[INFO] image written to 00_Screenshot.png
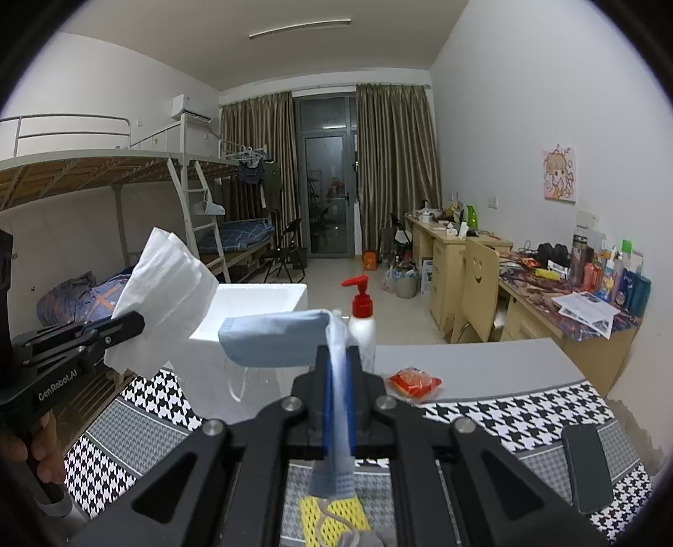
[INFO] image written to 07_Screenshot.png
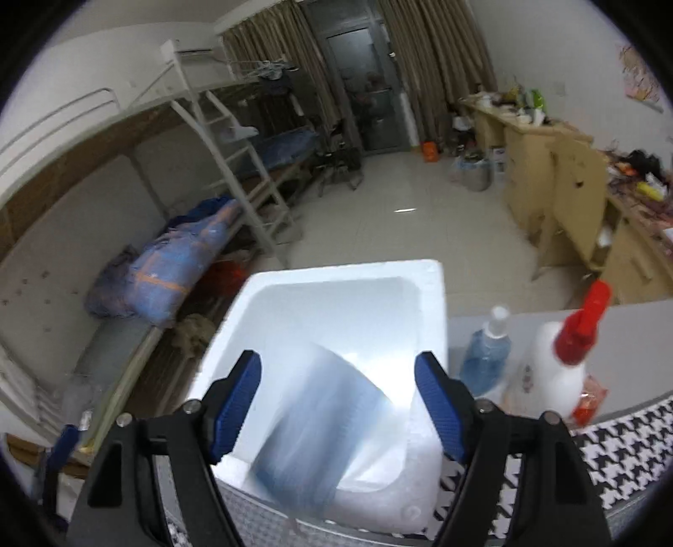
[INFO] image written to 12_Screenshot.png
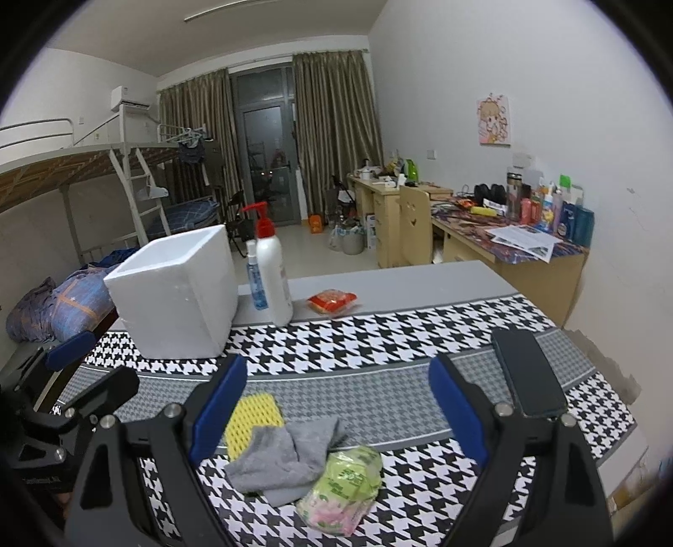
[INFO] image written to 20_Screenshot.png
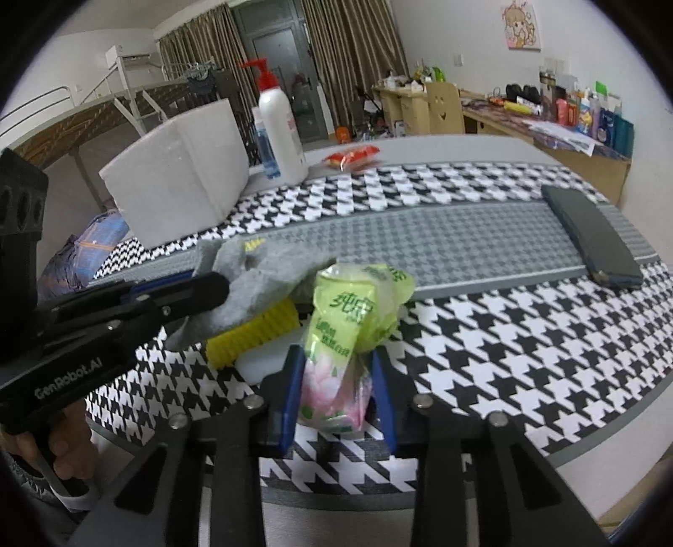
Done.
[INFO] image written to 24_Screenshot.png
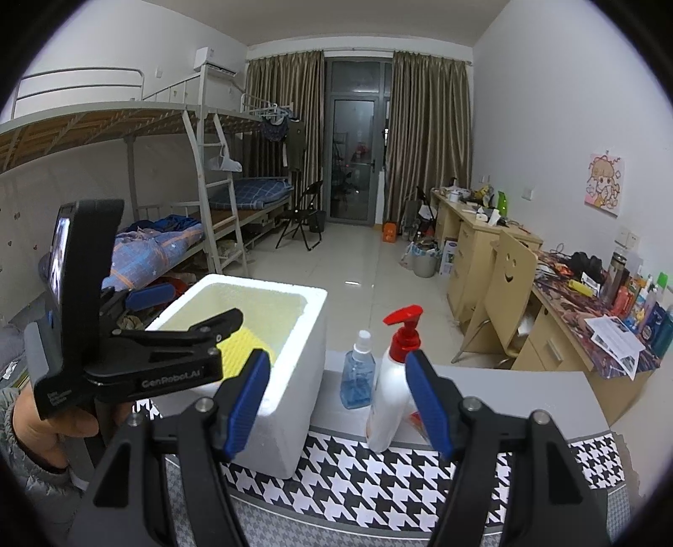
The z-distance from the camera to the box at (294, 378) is 19.9 centimeters.
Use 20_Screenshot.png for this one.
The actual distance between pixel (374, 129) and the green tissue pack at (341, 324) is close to 264.6 centimeters.
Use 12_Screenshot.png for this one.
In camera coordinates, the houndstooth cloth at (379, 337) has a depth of 37.6 centimeters.
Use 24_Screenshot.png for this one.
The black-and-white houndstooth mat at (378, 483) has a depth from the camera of 23.6 centimeters.
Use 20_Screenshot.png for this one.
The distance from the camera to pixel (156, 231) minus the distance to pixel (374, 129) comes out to -189.2 centimeters.
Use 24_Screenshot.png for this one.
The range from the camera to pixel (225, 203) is 276.0 centimeters.
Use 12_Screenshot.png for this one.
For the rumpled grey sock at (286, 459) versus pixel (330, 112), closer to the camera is the rumpled grey sock at (286, 459).
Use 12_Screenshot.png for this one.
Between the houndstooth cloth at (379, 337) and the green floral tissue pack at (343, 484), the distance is 23.8 centimeters.
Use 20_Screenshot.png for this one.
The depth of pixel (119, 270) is 32.6 centimeters.
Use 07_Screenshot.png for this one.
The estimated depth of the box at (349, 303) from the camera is 21.7 centimeters.
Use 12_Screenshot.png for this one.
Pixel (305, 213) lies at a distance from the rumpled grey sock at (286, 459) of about 395.9 centimeters.
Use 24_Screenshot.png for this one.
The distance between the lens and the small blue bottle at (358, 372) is 30.7 centimeters.
